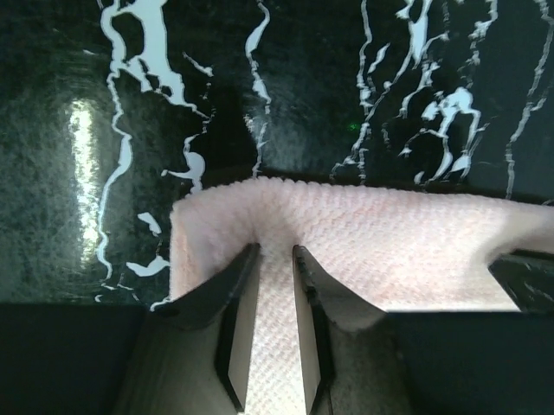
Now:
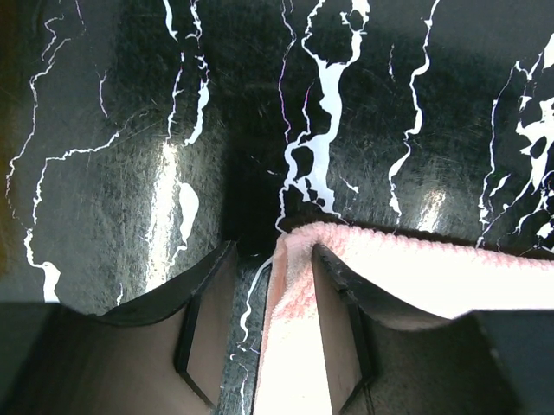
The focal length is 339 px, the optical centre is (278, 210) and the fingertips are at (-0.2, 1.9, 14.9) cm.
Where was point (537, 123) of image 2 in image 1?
out of view
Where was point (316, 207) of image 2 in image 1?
[161, 99]
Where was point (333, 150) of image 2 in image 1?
[169, 16]
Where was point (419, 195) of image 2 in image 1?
[287, 75]
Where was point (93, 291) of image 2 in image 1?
out of view
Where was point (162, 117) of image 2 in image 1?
out of view
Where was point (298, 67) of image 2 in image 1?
out of view
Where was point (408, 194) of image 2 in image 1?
[273, 74]
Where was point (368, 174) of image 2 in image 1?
[220, 49]
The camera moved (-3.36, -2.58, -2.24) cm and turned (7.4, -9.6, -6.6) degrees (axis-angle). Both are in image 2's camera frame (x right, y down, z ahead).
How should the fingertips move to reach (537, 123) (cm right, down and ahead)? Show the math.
Match in image 1: out of view, so can't triangulate
Depth by eye ≈ 14.6 cm
Right of the camera ≈ 11.4 cm
Down from the camera ≈ -3.8 cm
From the fingertips = (right, down, depth) - fingertips = (11.4, -3.8, 14.6) - (-0.2, 1.9, 14.9) = (11.6, -5.7, -0.3) cm
Between the fingers? no
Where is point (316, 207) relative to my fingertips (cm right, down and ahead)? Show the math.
Match in image 1: (161, 99)
Lens distortion: small
Corrected for the turn = (161, 99) rotated by (-7.4, 9.6, 6.6) degrees = (234, 140)
Disparity in x = 234 - 316 = -82 px
Pixels from centre = 234 - 278 = -44 px
Depth = (focal length * move right - pixels from centre * move ahead) / disparity = (339 * (-3.36) - (-44) * (-2.24)) / (-82) = (-1139.04 - 98.56) / (-82) = -1237.6 / (-82) = 15.1 cm
Right of the camera = (x - centre x) * depth / focal length = (316 - 278) * 15.1 / 339 = 1.7 cm
Down from the camera = (y - centre y) * depth / focal length = (207 - 210) * 15.1 / 339 = -0.1 cm
From the fingertips = (right, down, depth) - fingertips = (1.7, -0.1, 15.1) - (-0.2, 1.9, 14.9) = (1.9, -2.0, 0.2) cm
Between the fingers? no
